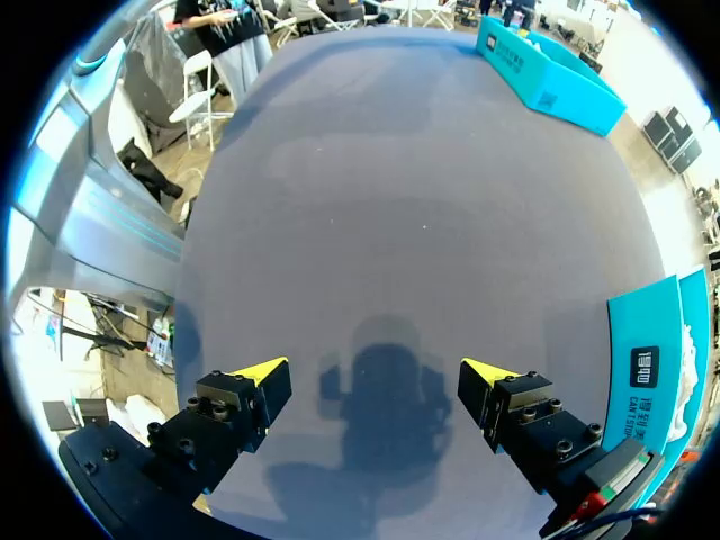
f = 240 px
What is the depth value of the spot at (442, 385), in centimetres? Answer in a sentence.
From the lens, the spot at (442, 385) is about 22.0 centimetres away.

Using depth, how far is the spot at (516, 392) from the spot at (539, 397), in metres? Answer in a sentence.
A straight line from the spot at (516, 392) to the spot at (539, 397) would be 0.012 metres long.

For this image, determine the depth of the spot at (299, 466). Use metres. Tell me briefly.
The spot at (299, 466) sits 0.199 metres from the camera.

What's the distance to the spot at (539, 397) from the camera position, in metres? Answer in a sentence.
The spot at (539, 397) lies at roughly 0.064 metres from the camera.

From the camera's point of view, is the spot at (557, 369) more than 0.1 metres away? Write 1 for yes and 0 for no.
1

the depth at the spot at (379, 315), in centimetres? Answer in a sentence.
The z-distance from the camera to the spot at (379, 315) is 24.3 centimetres.

